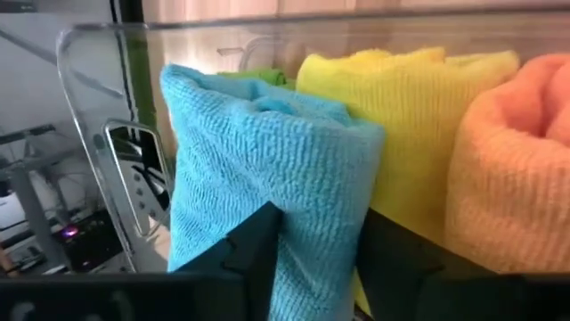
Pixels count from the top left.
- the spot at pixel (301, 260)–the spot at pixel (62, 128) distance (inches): 130.1
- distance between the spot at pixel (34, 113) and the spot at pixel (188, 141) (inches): 146.9
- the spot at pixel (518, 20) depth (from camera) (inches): 4.8
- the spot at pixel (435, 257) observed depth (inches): 2.5
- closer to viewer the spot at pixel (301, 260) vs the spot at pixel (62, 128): spot at pixel (301, 260)
